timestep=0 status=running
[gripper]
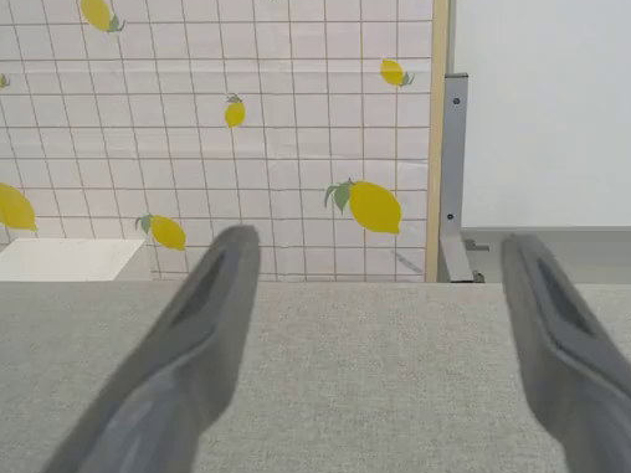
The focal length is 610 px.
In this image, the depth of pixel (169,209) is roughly 990 millimetres.
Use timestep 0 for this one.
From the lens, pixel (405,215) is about 940 millimetres away.
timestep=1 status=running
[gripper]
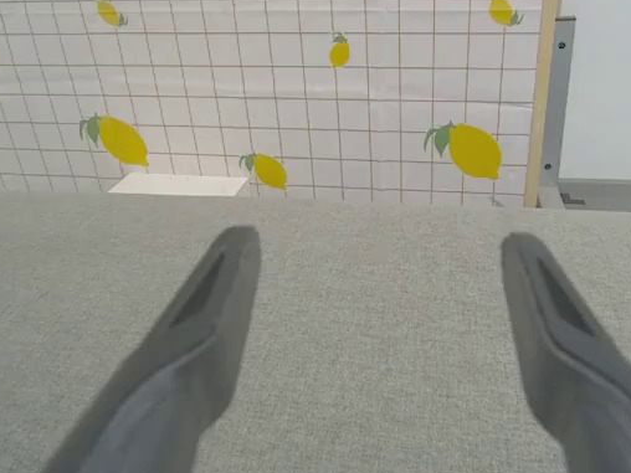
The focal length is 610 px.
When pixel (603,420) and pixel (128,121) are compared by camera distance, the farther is pixel (128,121).
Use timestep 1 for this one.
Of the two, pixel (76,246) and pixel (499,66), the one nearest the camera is pixel (76,246).
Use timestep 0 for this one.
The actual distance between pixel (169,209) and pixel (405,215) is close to 373 millimetres.
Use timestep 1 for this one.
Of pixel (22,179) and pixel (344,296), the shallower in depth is pixel (344,296).
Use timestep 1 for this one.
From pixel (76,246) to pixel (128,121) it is 665 millimetres.
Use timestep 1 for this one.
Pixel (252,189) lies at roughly 1041 millimetres from the camera.
